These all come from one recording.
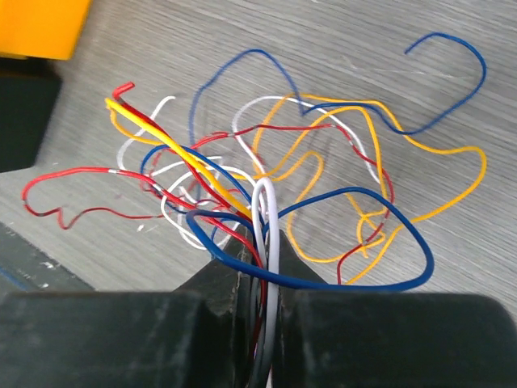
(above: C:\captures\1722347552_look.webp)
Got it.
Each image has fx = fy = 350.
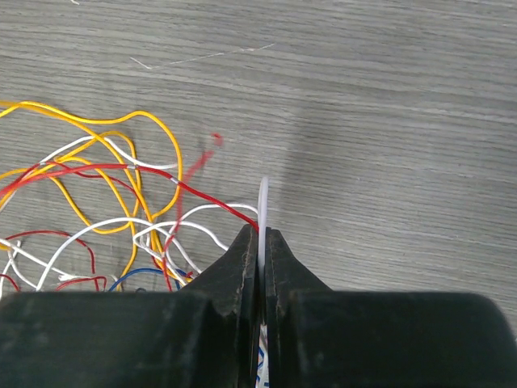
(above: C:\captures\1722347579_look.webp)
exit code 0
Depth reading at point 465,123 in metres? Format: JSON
{"answer_m": 0.18}
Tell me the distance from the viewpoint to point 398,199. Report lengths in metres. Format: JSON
{"answer_m": 0.19}
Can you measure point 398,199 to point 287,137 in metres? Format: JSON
{"answer_m": 0.07}
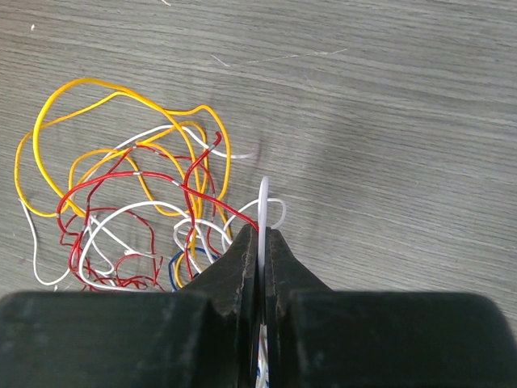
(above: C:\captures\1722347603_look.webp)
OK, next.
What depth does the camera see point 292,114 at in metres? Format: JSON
{"answer_m": 0.20}
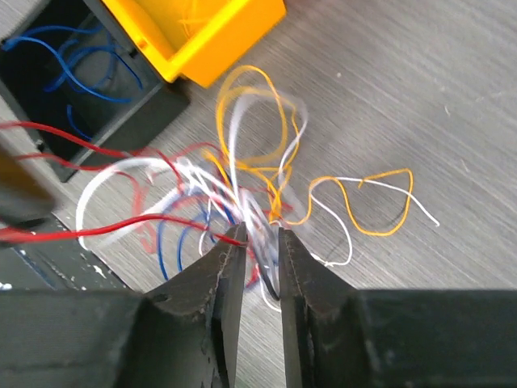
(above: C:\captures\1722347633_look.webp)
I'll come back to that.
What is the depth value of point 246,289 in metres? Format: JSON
{"answer_m": 0.33}
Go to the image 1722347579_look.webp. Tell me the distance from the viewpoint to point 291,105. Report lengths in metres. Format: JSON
{"answer_m": 0.19}
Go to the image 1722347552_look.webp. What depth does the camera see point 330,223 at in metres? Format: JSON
{"answer_m": 0.25}
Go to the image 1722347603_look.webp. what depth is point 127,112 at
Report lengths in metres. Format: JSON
{"answer_m": 0.23}
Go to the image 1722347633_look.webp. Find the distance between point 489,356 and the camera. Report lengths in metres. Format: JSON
{"answer_m": 0.03}
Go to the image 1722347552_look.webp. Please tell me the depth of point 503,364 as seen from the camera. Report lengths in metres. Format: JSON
{"answer_m": 0.03}
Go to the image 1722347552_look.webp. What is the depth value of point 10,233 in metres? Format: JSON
{"answer_m": 0.40}
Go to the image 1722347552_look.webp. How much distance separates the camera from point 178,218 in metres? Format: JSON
{"answer_m": 0.30}
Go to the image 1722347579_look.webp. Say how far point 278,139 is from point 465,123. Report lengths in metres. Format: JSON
{"answer_m": 0.10}
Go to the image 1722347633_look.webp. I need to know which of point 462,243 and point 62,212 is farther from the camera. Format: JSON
{"answer": "point 62,212"}
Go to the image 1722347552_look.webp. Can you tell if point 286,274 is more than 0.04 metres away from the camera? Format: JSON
{"answer": true}
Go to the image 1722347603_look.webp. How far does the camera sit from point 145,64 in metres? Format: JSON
{"answer_m": 0.22}
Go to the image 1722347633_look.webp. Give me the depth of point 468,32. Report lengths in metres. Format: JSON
{"answer_m": 0.28}
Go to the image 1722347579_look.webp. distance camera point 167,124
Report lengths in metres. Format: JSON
{"answer_m": 0.20}
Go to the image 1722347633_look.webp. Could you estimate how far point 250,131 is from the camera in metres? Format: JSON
{"answer_m": 0.33}
